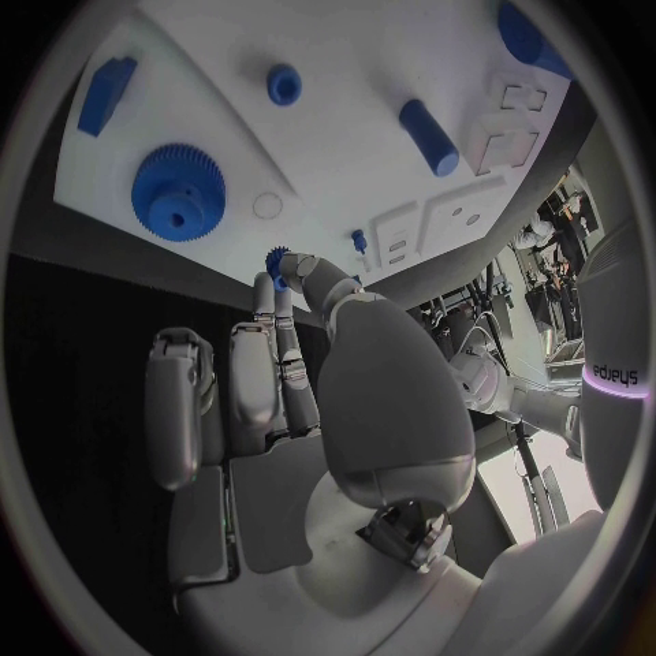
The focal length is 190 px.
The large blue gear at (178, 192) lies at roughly 7 centimetres from the camera.
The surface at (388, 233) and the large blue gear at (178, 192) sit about 19 centimetres from each other.
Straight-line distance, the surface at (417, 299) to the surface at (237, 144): 65 centimetres.
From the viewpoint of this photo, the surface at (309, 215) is 14 centimetres away.
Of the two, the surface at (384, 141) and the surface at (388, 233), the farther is the surface at (388, 233).
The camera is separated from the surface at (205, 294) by 19 centimetres.
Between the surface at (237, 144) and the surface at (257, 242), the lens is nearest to the surface at (237, 144).
